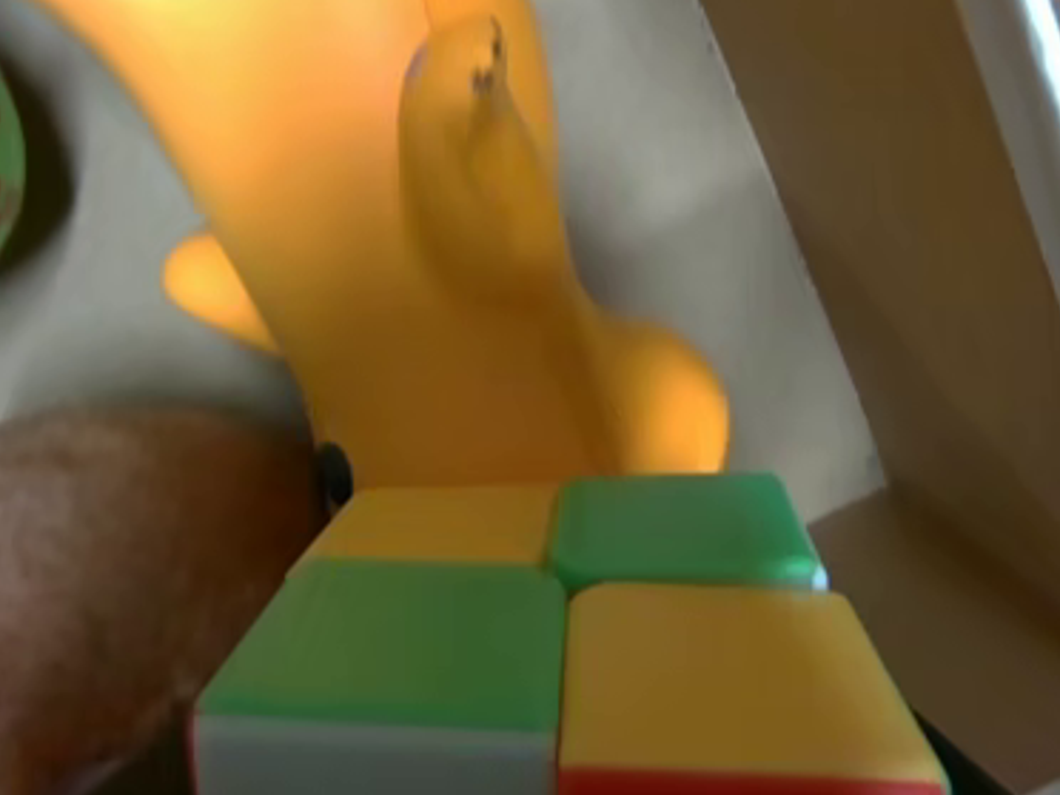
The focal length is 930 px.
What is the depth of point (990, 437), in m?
0.135
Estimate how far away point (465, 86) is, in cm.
10.5
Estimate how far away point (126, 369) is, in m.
0.185
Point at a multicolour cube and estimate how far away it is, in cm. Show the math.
Position in the image: (548, 679)
Opposite edges: (217, 675), (887, 675)
Span in the image = 887 - 217 = 670 px
Physical span ~ 5.1 cm
Depth = focal length * physical span / span in the image = 930 * 5.1 / 670 = 7.1 cm
